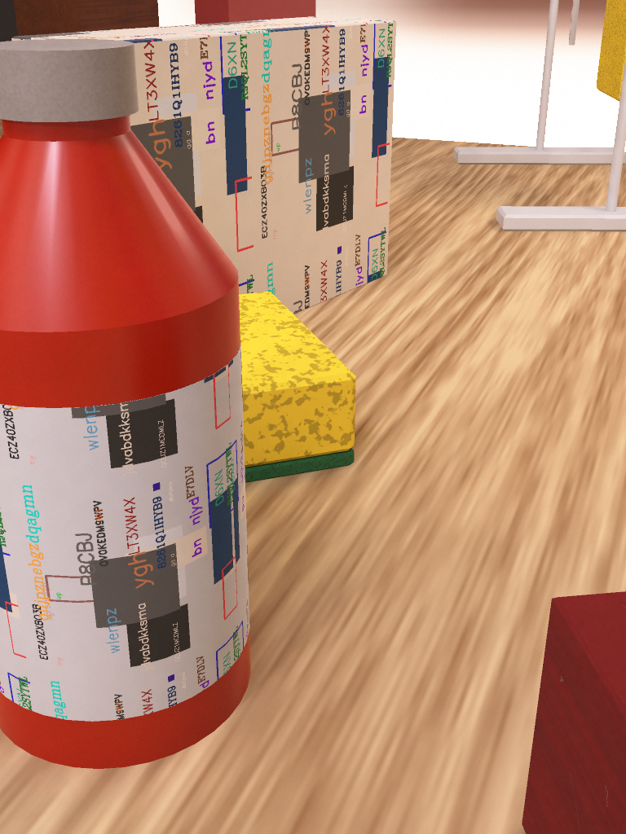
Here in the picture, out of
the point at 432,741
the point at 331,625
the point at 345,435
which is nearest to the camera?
the point at 432,741

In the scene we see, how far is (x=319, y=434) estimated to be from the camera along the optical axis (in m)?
0.360

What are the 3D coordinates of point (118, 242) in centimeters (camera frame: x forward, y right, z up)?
(19.0, -3.8, 3.4)

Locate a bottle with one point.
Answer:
(112,428)

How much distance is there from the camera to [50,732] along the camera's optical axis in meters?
0.229

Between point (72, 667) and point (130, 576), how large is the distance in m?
0.028

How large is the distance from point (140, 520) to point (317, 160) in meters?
0.344

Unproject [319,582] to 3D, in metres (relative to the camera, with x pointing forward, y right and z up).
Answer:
(0.302, 0.002, -0.052)

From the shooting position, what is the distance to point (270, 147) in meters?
0.476

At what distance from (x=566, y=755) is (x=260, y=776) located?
0.255 feet

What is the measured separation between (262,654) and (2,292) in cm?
13.2

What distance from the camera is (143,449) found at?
0.654 ft

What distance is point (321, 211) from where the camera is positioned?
1.719 feet

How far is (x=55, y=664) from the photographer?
219mm

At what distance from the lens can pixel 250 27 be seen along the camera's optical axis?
1.557 ft

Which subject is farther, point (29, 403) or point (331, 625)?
point (331, 625)

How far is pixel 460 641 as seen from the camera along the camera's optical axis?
0.905ft

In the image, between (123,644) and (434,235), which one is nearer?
(123,644)
